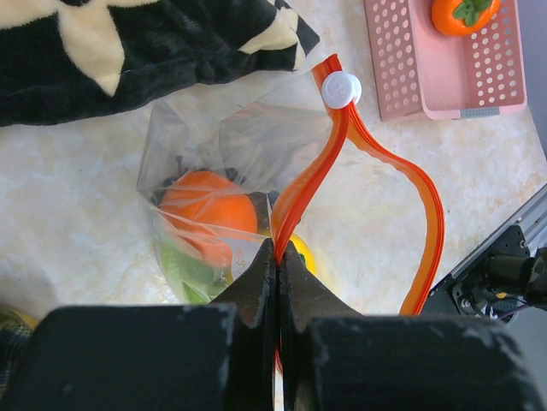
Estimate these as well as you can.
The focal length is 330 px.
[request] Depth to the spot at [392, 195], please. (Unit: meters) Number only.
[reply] 0.479
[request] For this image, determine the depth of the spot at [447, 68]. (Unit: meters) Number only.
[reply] 0.523
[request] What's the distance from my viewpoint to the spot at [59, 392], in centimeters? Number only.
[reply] 2.9
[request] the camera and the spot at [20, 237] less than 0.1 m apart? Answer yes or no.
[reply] No.
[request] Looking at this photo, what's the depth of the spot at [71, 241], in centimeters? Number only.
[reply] 31.7
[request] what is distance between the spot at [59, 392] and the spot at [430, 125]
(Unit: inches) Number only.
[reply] 22.1
